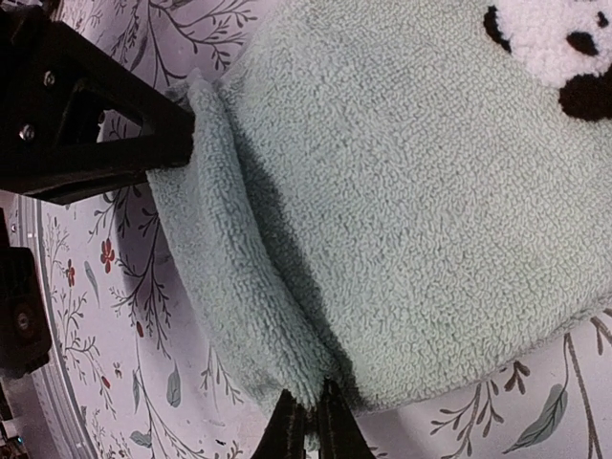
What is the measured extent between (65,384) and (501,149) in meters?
0.330

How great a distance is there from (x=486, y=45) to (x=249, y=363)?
0.113 meters

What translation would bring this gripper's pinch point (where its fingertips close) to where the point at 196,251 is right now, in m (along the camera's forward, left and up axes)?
(0.014, 0.039, 0.044)

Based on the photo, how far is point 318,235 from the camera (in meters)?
0.092

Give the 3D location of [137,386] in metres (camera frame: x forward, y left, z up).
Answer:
(0.151, 0.095, -0.089)

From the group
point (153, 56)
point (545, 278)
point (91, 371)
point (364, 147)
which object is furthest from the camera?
point (91, 371)

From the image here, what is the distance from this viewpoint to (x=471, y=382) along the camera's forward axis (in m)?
0.077

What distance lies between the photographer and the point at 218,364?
0.400 feet

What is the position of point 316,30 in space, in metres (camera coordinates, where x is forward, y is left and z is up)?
(0.087, -0.003, 0.060)

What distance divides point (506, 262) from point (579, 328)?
3.6cm

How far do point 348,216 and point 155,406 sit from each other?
0.147m

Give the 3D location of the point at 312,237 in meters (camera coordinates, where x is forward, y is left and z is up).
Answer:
(0.093, -0.001, -0.003)

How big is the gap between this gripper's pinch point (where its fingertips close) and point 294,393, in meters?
0.016

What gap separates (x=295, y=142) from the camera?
0.310 feet

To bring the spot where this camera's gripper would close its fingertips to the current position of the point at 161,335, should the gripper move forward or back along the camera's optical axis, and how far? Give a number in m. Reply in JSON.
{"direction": "forward", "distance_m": 0.045}

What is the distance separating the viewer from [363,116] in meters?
0.084

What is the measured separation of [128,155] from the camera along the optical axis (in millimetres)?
97

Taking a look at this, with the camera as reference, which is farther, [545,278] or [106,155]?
[106,155]

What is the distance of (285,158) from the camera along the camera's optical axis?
0.097m

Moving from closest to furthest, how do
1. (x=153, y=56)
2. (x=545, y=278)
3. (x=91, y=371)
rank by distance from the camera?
(x=545, y=278)
(x=153, y=56)
(x=91, y=371)

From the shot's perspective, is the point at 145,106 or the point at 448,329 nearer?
the point at 448,329

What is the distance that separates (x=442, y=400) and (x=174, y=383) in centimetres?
11.9

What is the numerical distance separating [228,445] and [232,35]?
0.181 meters

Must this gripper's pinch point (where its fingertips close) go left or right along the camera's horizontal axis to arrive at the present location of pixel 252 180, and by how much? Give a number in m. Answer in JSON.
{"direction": "left", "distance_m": 0.019}

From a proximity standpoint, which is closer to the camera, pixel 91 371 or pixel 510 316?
pixel 510 316

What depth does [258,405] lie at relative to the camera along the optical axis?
4.23 inches

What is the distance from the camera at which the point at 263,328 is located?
0.086 m
